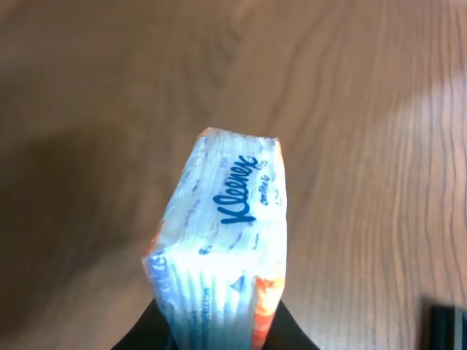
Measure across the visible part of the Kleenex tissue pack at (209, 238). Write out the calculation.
Real size ~ 2.7 cm
Opposite edges: (154, 238), (286, 238)
Apparent size = 286 - 154 = 132 px
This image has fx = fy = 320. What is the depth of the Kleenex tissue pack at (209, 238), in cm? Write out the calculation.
Distance = focal length * real size / apparent size = 320 * 2.7 / 132 = 6.5 cm
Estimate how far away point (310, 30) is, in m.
0.31
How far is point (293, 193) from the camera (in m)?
0.24
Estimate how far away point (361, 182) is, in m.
0.26
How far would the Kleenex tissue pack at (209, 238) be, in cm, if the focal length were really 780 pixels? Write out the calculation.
Distance = focal length * real size / apparent size = 780 * 2.7 / 132 = 16.0 cm
